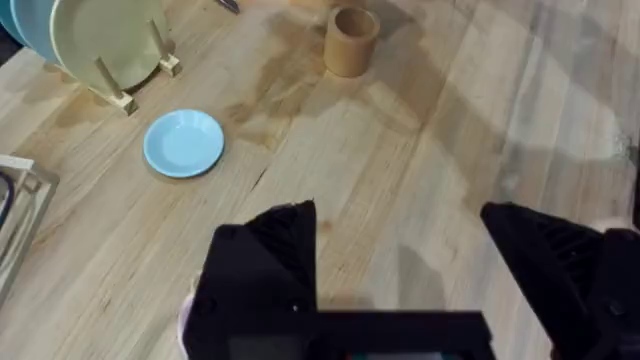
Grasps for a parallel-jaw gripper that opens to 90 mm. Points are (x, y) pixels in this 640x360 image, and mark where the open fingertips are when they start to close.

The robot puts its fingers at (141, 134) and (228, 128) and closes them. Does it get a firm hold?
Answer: Yes

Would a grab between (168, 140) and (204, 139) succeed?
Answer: No

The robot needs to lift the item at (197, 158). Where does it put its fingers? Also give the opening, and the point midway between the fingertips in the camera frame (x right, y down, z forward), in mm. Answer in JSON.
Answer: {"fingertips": [[142, 163], [227, 130]], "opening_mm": 90, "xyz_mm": [-135, -38, 374]}

